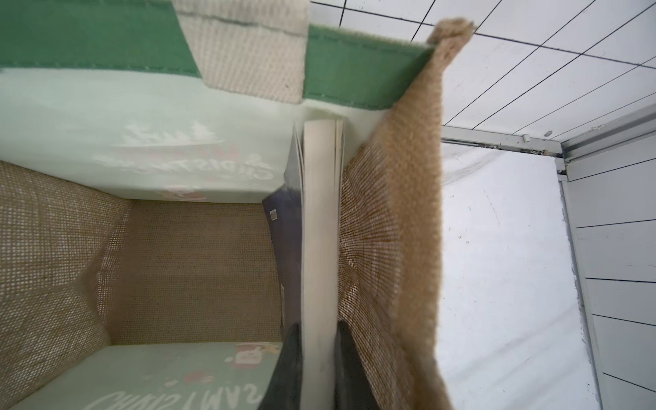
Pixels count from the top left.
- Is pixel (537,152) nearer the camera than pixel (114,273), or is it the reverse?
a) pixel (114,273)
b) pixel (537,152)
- a)
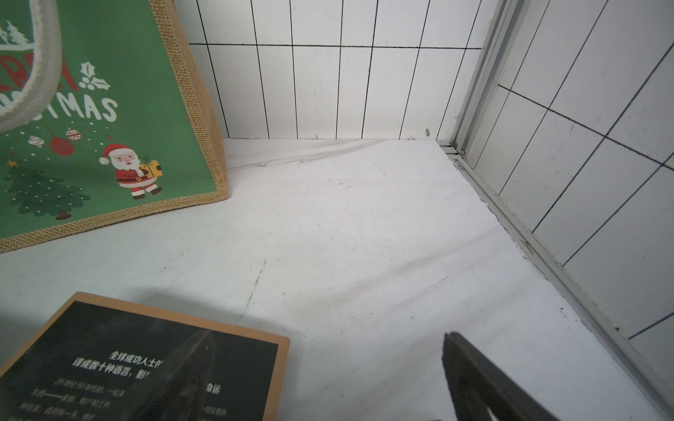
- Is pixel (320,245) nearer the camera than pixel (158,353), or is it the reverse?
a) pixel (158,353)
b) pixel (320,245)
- a)
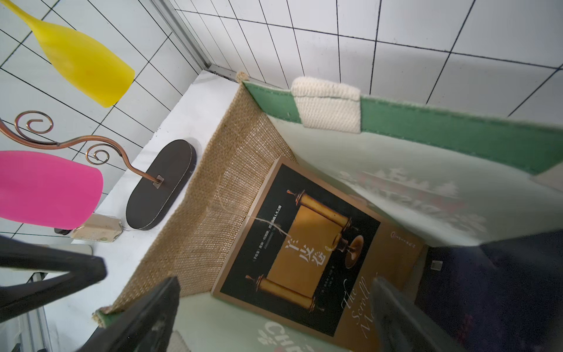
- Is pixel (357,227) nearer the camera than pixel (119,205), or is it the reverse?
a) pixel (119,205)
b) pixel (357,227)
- b)
